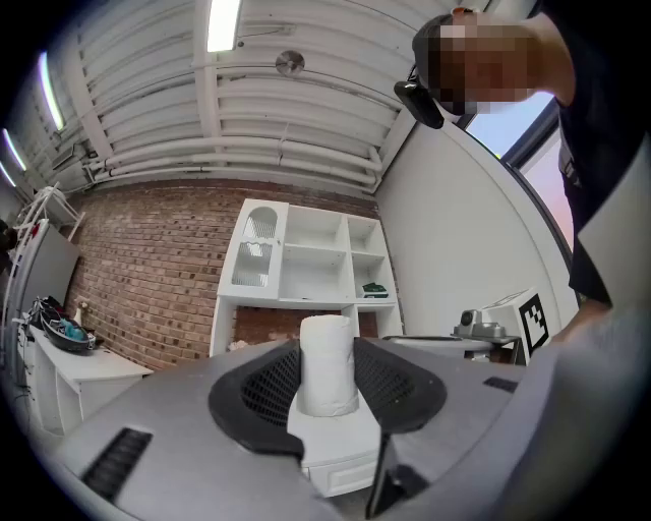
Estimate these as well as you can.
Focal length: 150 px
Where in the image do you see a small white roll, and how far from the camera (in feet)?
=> (x=328, y=365), 0.3 feet
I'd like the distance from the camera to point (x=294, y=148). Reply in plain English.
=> The depth is 4.0 feet.
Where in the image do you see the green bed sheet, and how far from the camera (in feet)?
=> This image doesn't seem to have a green bed sheet in it.
